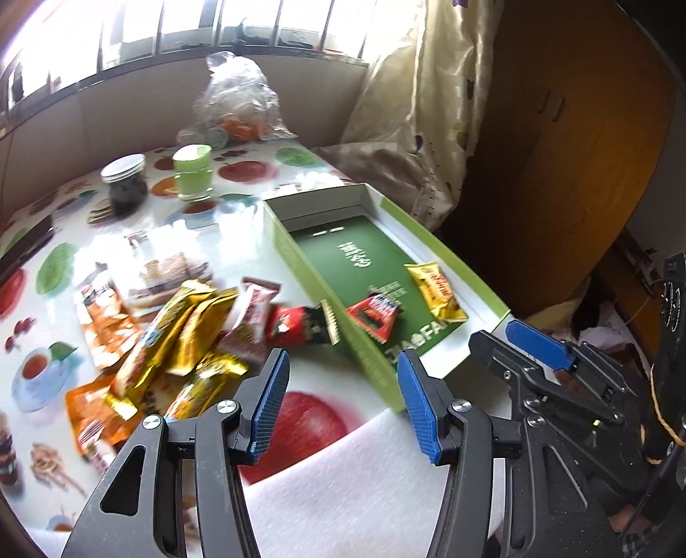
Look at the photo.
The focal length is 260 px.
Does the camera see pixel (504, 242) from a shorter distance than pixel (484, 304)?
Nope.
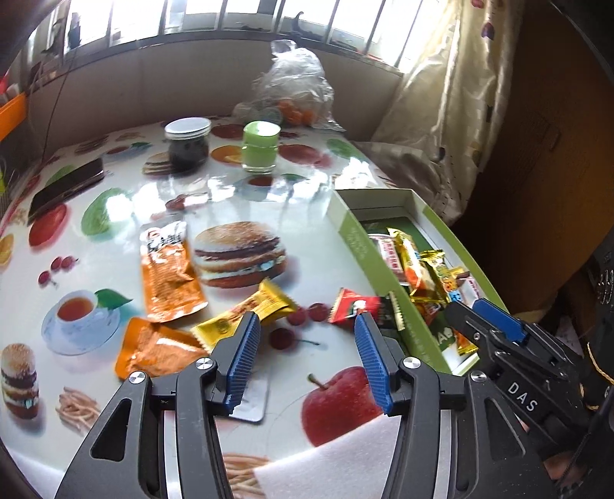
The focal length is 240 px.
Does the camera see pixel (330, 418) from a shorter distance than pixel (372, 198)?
Yep.
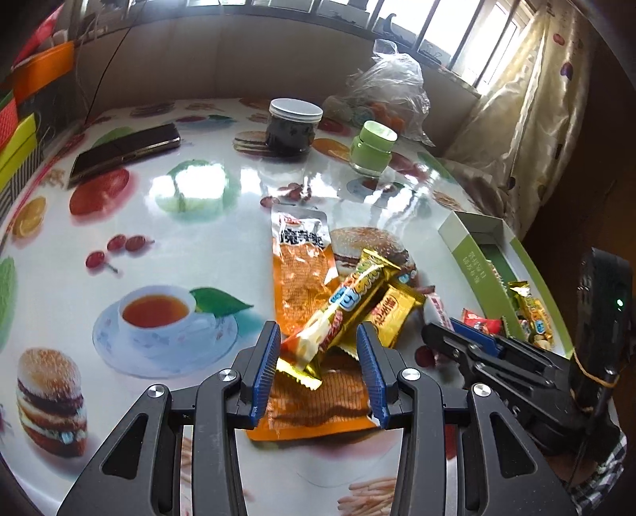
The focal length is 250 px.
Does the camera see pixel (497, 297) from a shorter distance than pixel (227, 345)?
Nope.
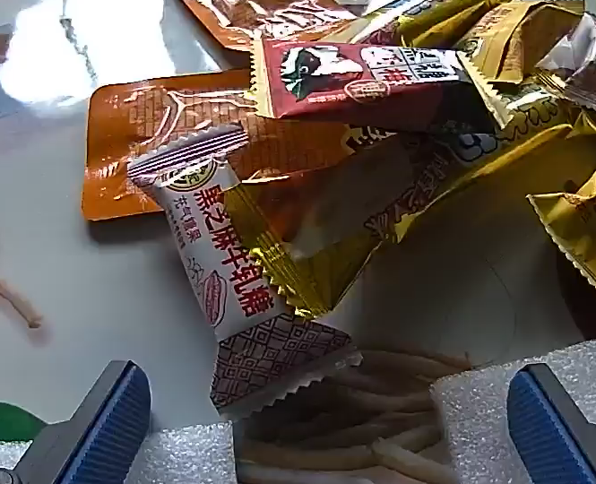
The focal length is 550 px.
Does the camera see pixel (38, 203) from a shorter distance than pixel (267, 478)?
Nope.
